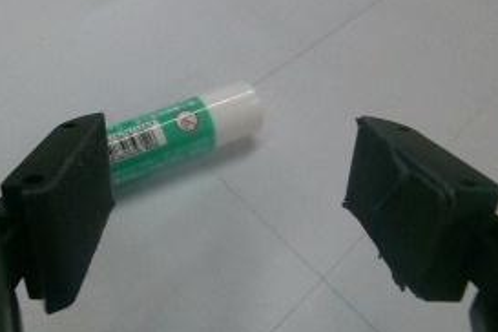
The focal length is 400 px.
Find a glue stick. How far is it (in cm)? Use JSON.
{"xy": [188, 128], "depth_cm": 16.7}
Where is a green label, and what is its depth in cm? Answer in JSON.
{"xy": [165, 137], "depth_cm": 16.5}
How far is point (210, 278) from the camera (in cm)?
15.9
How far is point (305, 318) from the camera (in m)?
0.154
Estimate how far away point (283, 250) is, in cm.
16.7
